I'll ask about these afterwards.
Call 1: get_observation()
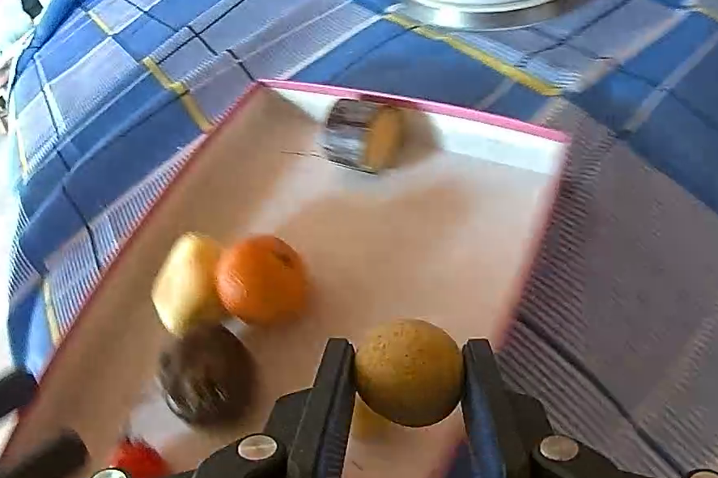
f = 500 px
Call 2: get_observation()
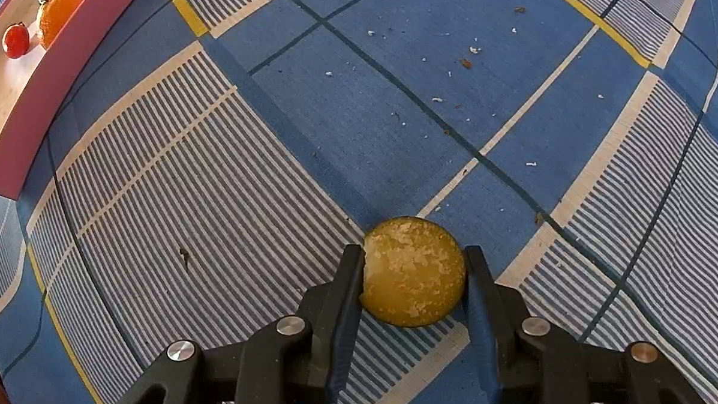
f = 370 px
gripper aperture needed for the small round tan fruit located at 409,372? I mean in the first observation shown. 24 mm
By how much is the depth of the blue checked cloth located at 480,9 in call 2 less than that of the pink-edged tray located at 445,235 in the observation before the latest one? 55 mm
